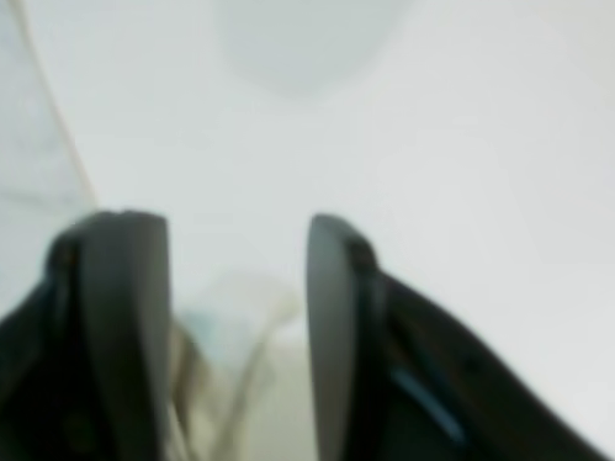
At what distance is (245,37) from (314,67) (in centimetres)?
3.2

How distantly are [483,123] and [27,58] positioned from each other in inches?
7.13

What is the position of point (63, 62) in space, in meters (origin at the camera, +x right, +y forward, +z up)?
(-0.098, 0.272, 0.067)

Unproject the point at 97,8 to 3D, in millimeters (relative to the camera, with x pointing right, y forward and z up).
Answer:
(-89, 289, 93)

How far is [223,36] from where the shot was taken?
0.287 metres

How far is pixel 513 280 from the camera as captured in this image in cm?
24.3

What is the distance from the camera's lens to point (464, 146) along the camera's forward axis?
0.269 meters

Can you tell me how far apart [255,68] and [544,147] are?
0.378 ft

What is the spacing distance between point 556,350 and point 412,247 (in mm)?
59

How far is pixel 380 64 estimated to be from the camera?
0.285m

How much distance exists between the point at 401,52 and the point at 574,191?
0.287 feet

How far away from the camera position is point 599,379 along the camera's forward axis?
23.0 cm

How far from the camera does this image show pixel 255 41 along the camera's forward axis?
0.940ft

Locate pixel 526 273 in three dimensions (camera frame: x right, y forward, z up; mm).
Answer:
(76, 245, -16)

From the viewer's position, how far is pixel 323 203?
0.250 metres

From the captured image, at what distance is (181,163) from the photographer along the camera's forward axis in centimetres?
25.5

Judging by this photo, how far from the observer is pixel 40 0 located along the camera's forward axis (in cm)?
28.7

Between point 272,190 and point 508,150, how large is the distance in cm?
9.1
